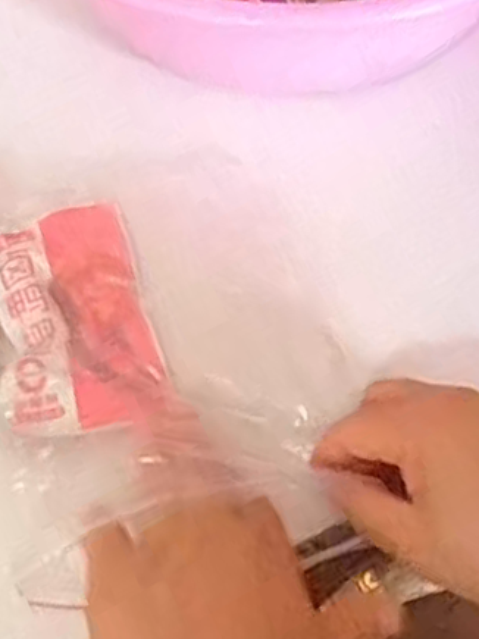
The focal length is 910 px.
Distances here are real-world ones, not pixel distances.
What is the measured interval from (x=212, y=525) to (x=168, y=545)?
19 millimetres

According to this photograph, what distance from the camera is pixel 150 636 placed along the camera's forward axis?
313 mm

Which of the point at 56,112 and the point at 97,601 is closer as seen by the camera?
the point at 97,601

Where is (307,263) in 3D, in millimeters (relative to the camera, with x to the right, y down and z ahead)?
(36, -30, 479)

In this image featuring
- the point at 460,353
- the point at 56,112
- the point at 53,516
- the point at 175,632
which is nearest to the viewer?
the point at 175,632

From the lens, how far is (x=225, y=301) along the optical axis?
461mm

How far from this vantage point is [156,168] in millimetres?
503

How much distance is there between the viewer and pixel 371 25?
0.490 m

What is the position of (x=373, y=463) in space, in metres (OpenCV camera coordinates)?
(0.054, 0.058, 0.371)

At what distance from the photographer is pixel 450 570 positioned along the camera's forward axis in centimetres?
34.2

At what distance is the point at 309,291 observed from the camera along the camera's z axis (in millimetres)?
468

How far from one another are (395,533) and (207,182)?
0.736 ft

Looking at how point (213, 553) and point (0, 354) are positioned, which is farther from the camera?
point (0, 354)

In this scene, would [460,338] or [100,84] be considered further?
[100,84]

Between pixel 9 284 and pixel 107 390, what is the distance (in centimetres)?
8.5

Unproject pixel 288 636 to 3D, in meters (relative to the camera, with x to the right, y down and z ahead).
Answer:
(0.018, 0.111, 0.330)

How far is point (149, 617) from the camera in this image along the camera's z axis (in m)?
0.320

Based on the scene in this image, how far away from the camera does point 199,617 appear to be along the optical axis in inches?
12.46

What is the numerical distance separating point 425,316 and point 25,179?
232 millimetres

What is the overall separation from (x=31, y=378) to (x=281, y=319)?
0.124 m

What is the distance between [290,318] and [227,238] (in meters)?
0.058

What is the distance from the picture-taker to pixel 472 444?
33.9cm

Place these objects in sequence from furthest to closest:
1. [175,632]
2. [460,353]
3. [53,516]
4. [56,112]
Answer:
[56,112], [460,353], [53,516], [175,632]
